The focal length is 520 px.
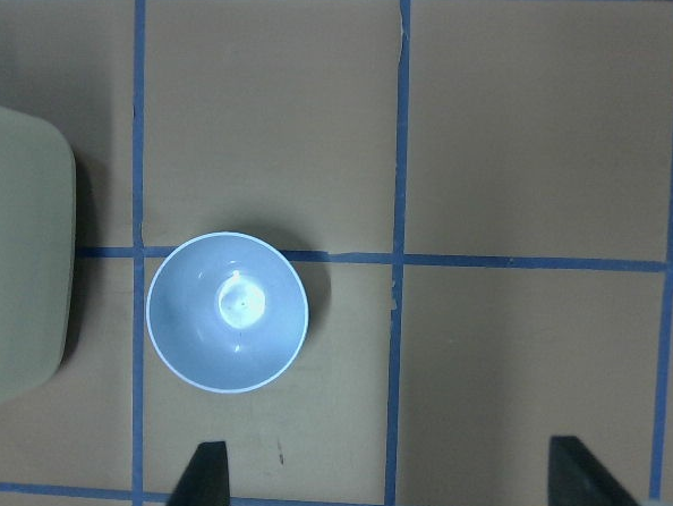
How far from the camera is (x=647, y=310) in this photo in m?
0.442

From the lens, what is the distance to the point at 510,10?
0.438 meters

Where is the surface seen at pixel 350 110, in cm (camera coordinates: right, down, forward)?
(1.2, -12.3, 45.3)

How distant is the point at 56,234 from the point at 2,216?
0.200 ft

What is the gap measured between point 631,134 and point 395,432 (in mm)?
328

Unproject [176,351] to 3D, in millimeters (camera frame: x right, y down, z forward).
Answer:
(-131, 80, 429)

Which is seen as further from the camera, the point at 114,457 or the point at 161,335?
the point at 114,457

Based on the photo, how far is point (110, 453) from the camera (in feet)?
1.583

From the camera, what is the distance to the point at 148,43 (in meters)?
0.462

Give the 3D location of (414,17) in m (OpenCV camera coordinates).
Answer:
(0.066, -0.199, 0.443)

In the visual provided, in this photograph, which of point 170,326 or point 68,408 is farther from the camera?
point 68,408

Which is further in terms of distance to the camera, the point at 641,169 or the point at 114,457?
the point at 114,457

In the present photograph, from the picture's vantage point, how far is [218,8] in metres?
0.456

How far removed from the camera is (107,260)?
0.475m

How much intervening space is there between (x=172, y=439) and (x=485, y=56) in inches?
17.11

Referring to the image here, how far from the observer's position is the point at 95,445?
483mm

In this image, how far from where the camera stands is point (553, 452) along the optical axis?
0.143m

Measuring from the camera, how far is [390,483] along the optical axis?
1.537 feet

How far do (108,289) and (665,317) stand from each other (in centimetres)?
48.8

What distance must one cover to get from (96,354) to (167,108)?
229mm

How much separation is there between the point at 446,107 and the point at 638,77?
161 mm
